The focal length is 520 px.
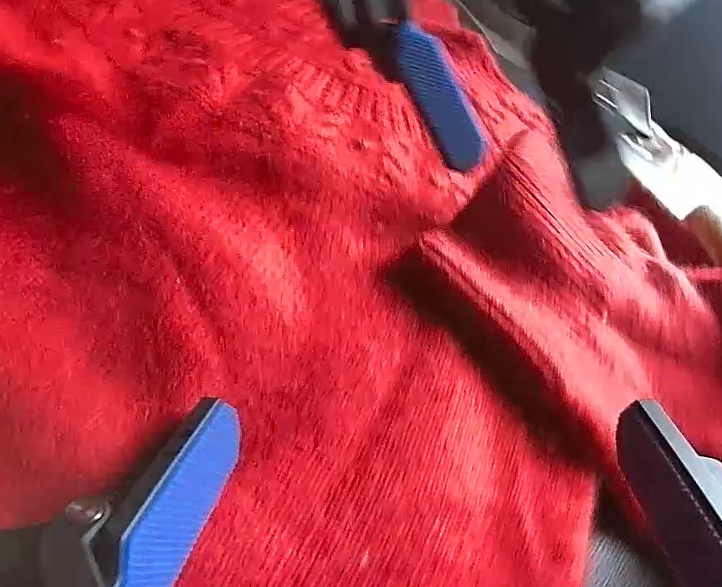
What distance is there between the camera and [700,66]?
0.692 m

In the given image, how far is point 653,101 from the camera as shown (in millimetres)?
748

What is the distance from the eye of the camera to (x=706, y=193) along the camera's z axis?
0.624 m

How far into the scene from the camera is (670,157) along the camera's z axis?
2.105ft

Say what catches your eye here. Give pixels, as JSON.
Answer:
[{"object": "cuff", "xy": [511, 256]}]

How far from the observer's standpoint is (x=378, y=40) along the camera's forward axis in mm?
159
